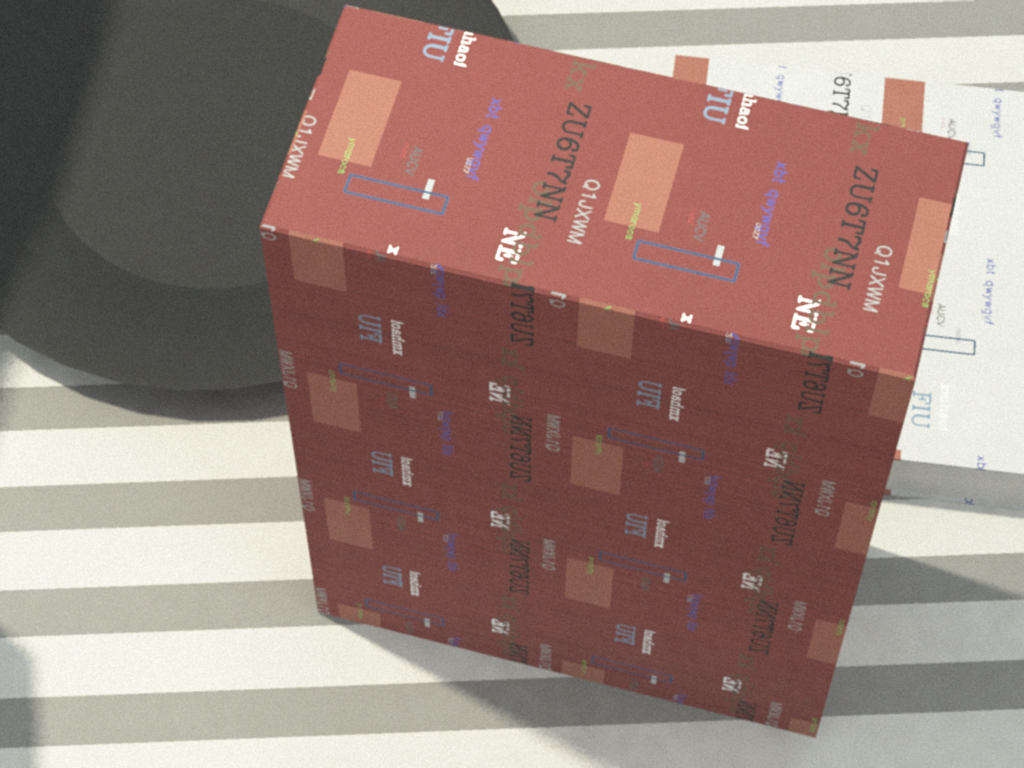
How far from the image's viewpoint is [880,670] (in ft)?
2.446

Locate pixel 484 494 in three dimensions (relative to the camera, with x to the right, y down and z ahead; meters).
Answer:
(-0.007, 0.028, 0.658)

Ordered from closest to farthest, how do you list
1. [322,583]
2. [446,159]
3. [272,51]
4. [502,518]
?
[446,159], [502,518], [322,583], [272,51]

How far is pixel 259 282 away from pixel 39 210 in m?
0.076

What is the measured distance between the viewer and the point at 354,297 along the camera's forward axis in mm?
590

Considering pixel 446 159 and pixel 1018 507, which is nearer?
pixel 446 159

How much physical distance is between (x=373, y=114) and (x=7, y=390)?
9.68 inches

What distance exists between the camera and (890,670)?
2.446 ft

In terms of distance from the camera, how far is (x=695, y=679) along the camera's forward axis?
722 mm

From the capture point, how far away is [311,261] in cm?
58.1

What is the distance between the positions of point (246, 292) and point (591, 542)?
7.33 inches

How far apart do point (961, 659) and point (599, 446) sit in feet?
0.594

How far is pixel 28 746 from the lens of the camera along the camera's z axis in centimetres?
73.3

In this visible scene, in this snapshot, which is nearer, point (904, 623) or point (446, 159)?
point (446, 159)

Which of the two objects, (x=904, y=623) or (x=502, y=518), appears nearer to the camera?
(x=502, y=518)

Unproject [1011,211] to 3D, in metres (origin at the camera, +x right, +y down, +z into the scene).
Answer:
(0.156, -0.054, 0.797)

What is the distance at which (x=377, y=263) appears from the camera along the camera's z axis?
574 millimetres

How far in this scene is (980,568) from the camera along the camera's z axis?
0.762m

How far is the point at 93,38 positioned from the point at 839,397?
0.373 m

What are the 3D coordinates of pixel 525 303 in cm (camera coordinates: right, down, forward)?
(0.3, -1.8, 57.2)

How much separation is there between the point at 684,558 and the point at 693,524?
2.0 centimetres

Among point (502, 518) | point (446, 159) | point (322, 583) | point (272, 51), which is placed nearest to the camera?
point (446, 159)

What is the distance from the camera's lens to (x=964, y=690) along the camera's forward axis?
0.742m
